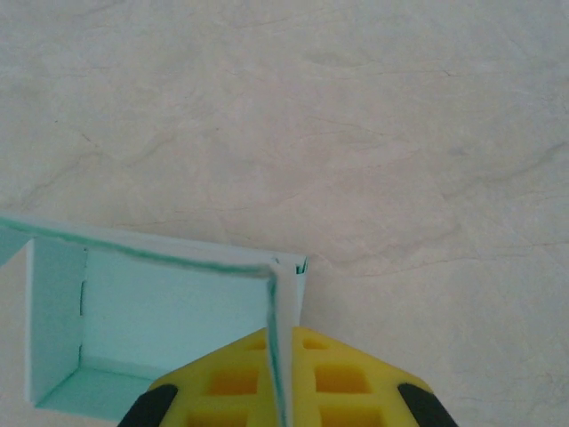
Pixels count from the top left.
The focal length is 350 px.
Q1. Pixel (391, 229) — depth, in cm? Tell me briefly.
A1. Measured from the camera, pixel (391, 229) is 24.2 centimetres away.

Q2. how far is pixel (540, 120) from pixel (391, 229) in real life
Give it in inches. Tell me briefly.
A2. The real-world distance between pixel (391, 229) and pixel (540, 120) is approximately 5.3 inches.

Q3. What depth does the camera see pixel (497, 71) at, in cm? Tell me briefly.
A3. The camera is separated from pixel (497, 71) by 25.5 centimetres.

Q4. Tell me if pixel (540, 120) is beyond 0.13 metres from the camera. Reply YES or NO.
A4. YES

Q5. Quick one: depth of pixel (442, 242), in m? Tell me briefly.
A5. The distance from the camera to pixel (442, 242) is 0.239 metres.

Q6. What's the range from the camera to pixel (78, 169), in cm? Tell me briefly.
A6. The z-distance from the camera to pixel (78, 169) is 26.3 centimetres.

